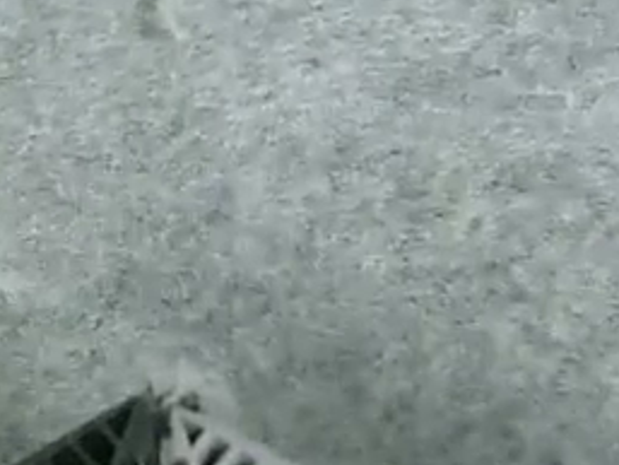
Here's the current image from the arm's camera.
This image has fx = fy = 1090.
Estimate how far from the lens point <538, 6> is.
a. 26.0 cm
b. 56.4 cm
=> a. 26.0 cm
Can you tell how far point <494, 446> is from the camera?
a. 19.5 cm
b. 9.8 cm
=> a. 19.5 cm
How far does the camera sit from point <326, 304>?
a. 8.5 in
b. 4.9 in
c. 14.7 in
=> a. 8.5 in
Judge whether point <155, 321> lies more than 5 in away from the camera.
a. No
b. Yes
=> b. Yes
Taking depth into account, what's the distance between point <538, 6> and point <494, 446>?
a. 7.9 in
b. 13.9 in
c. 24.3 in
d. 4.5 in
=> d. 4.5 in
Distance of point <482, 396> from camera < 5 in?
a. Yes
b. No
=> b. No
